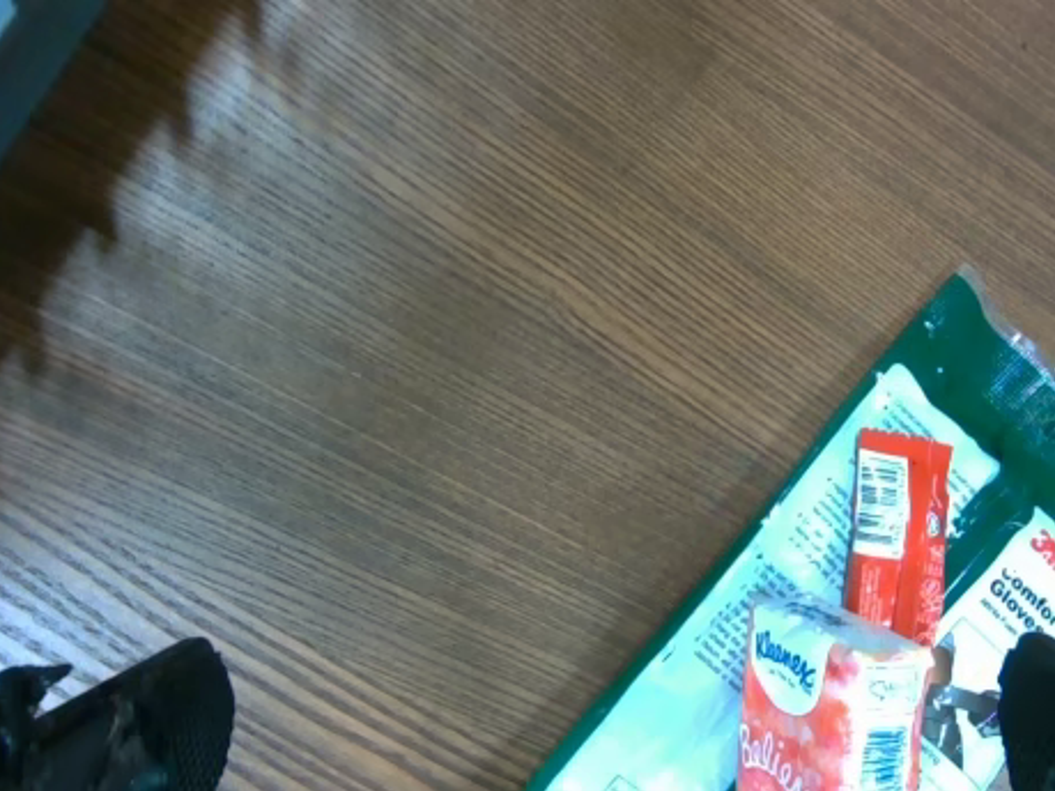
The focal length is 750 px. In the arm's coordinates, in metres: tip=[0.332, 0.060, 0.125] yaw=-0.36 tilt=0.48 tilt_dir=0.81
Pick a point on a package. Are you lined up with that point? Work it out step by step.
Package: at (835, 670)
Going straight down, the gripper lands at: (528, 519)
Error right in the image ≈ 0.074 m
Error up in the image ≈ -0.031 m
Image right, in the arm's axes = (cos(yaw), sin(yaw)) = (cos(-0.36), sin(-0.36)) = (0.936, -0.352)
Image up, in the arm's axes = (-sin(yaw), cos(yaw)) = (0.352, 0.936)
Move = error right · image right + error up · image up = 0.074 · (0.936, -0.352) + (-0.031) · (0.352, 0.936) = (0.058, -0.055) m
Target = tip + move = (0.332, 0.060) + (0.058, -0.055) = (0.390, 0.005) m
Distance to move = √(0.058² + (-0.055)²) = 0.080 m
Lined up (within 0.02 m)? 0.080 ≥ 0.02, so no
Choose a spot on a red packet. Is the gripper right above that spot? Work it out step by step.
Red packet: at (902, 502)
Going straight down, the gripper lands at: (528, 519)
Error right in the image ≈ 0.113 m
Error up in the image ≈ 0.006 m
Image right, in the arm's axes = (cos(yaw), sin(yaw)) = (cos(-0.36), sin(-0.36)) = (0.936, -0.352)
Image up, in the arm's axes = (-sin(yaw), cos(yaw)) = (0.352, 0.936)
Move = error right · image right + error up · image up = 0.113 · (0.936, -0.352) + 0.006 · (0.352, 0.936) = (0.108, -0.034) m
Target = tip + move = (0.332, 0.060) + (0.108, -0.034) = (0.440, 0.026) m
Distance to move = √(0.108² + (-0.034)²) = 0.113 m
Lined up (within 0.02 m)? 0.113 ≥ 0.02, so no
